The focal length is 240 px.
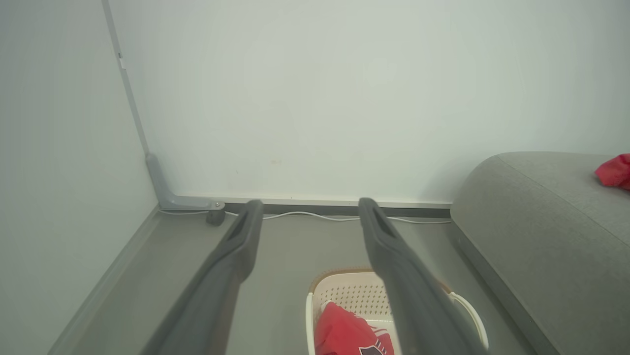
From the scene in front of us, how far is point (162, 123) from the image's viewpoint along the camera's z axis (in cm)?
69.6

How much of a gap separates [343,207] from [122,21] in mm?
817

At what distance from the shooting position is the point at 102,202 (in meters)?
0.55

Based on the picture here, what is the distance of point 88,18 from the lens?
0.47 meters

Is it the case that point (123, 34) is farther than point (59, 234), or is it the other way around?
point (123, 34)

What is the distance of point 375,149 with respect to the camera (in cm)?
78.1

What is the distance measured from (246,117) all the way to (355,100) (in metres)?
0.32

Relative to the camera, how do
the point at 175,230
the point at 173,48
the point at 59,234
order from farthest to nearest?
the point at 175,230, the point at 173,48, the point at 59,234

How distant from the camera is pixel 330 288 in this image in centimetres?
51.5

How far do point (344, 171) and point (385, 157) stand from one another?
0.468 ft

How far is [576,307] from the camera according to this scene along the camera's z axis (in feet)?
1.29

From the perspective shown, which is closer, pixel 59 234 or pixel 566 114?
pixel 59 234

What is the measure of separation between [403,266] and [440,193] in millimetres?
935

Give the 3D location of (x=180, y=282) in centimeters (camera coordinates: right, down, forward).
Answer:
(-36.5, 25.5, 63.3)

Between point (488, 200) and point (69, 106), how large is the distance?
972 millimetres

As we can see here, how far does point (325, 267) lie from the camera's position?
0.70m

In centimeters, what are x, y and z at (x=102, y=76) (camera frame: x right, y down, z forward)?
(-48.8, -25.2, 52.3)

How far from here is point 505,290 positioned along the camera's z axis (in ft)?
1.81

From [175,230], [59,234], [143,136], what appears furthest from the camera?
[175,230]

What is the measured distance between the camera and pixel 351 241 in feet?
2.63

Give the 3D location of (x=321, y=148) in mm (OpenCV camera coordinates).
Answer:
(16, -125, 770)

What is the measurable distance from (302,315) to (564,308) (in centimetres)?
52.0

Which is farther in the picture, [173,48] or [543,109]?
[543,109]
